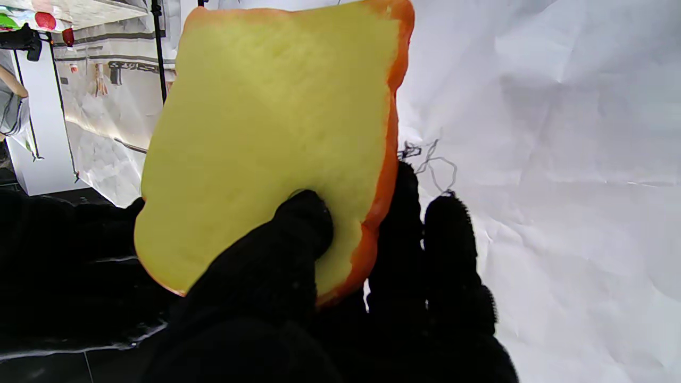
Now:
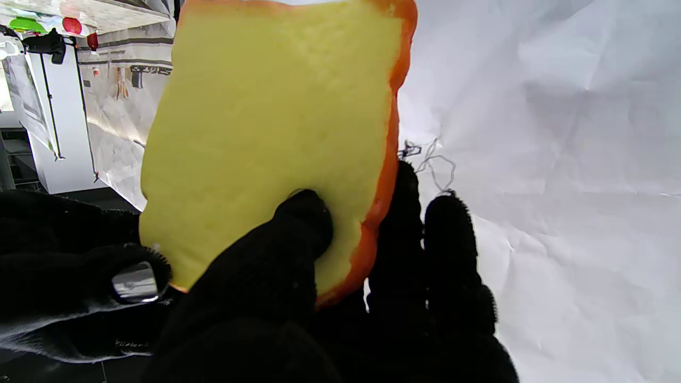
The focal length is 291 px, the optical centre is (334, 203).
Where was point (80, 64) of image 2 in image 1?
[56, 60]
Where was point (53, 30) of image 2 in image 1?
[25, 25]
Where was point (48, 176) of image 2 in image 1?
[27, 178]
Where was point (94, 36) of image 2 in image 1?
[70, 31]
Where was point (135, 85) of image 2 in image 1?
[114, 82]
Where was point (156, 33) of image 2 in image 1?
[134, 28]
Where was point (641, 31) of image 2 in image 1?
[610, 24]
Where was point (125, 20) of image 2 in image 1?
[102, 15]
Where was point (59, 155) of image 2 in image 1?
[38, 155]
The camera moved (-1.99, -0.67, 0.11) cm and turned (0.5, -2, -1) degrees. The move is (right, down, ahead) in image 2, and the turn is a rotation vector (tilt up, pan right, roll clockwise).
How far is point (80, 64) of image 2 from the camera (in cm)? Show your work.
Same point in image 1: (56, 60)
Lens distortion: small
Without the rotation = (56, 60) rotated by (-0.5, 2, 1) degrees = (78, 63)
Shift in x = 78 − 80 = -2 px, too small to triangulate
Depth by eye ≈ 249.6 cm
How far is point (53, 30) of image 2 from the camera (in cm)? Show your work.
Same point in image 1: (25, 25)
Lens distortion: too large to triangulate
Depth by eye ≈ 161.5 cm
